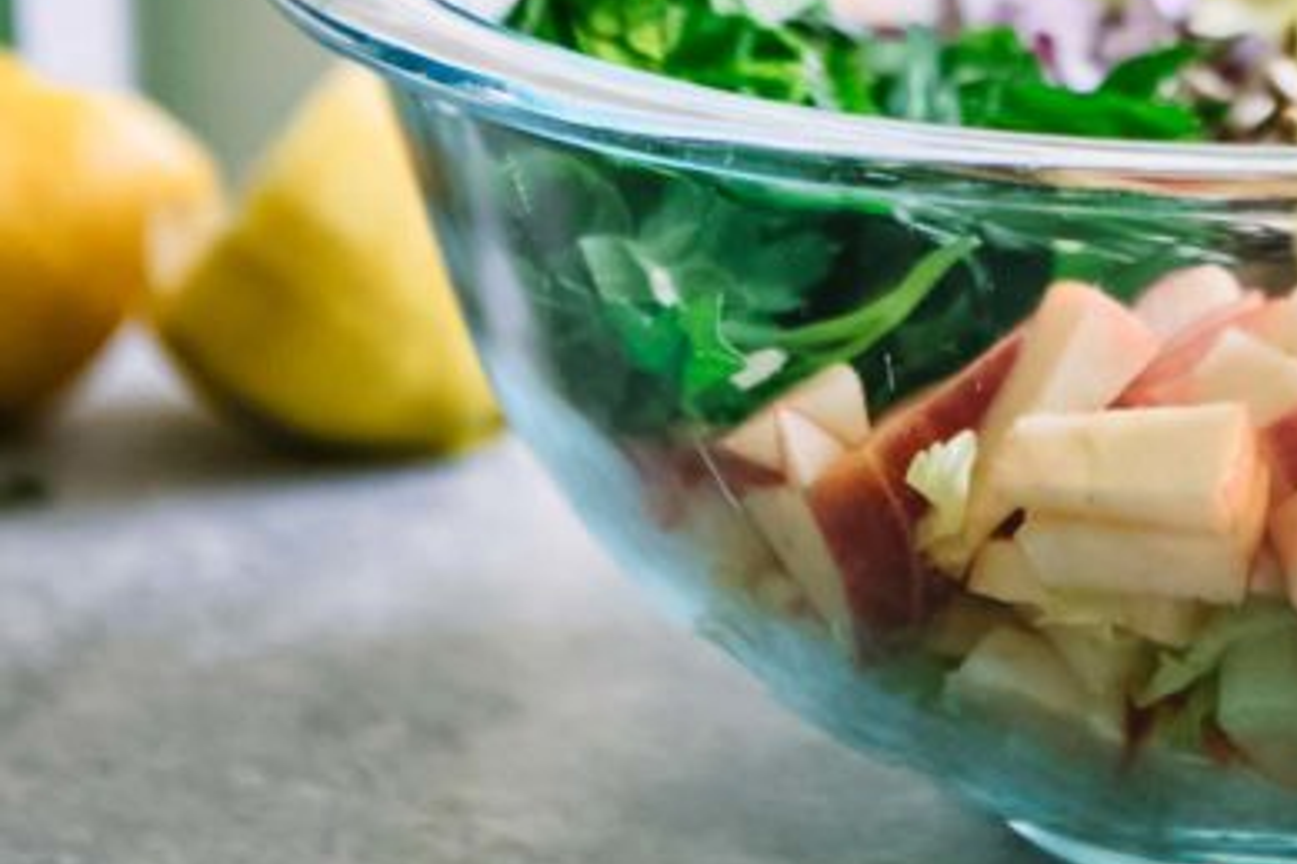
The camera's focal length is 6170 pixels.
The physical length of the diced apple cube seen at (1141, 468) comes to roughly 29mm.
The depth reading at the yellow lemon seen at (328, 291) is 851mm.
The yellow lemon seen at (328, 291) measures 45mm across.
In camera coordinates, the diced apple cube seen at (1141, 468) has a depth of 662mm.
